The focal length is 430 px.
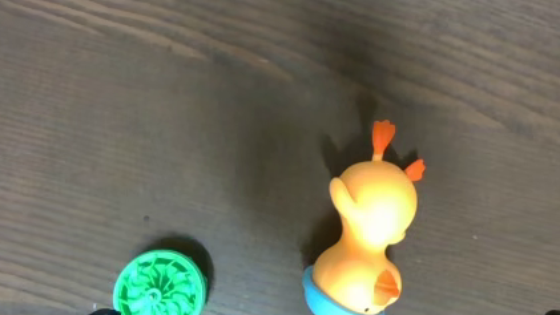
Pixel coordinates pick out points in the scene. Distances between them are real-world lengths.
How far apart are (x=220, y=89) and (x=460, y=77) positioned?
0.176 metres

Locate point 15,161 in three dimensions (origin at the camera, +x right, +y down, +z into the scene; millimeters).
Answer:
(-170, 3, 296)

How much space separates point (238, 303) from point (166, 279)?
0.162ft

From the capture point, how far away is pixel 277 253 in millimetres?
284

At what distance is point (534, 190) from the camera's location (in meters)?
0.295

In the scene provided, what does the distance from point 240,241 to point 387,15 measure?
0.198 m

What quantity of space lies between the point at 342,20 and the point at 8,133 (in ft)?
0.786

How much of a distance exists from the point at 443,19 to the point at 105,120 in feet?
0.836

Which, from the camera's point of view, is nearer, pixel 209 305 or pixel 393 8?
pixel 209 305

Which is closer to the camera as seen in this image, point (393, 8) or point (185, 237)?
point (185, 237)

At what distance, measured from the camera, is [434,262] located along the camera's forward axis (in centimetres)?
28.3

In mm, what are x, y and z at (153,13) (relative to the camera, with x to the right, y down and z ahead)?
(-88, -101, 322)

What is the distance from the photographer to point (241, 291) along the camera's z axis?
0.278m

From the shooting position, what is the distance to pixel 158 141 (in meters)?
0.300

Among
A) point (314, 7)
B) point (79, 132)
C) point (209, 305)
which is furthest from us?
point (314, 7)

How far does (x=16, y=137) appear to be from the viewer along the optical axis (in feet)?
0.984

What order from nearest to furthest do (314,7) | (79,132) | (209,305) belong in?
(209,305) → (79,132) → (314,7)

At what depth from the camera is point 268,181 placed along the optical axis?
0.966ft

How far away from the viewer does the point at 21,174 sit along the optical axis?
29.4 centimetres

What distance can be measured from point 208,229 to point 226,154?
0.051 meters

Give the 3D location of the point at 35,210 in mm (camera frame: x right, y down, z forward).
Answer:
(-155, 34, 289)

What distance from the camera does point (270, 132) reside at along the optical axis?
0.992 feet
